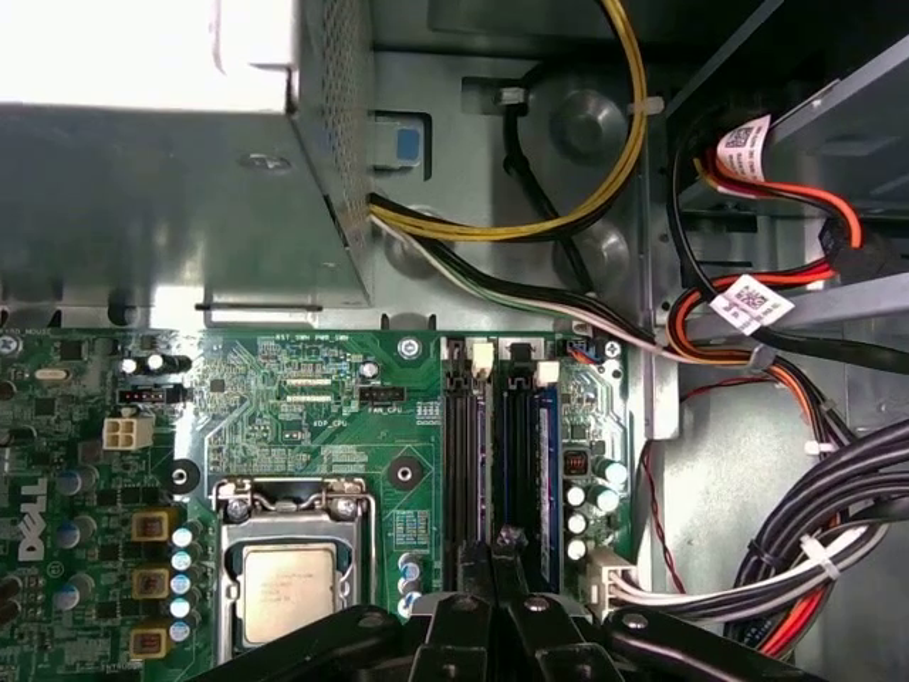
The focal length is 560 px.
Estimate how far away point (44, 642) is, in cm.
18.0
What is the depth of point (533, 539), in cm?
18.3
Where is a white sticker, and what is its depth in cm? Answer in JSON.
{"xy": [740, 149], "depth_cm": 15.2}
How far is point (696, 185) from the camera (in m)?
0.192
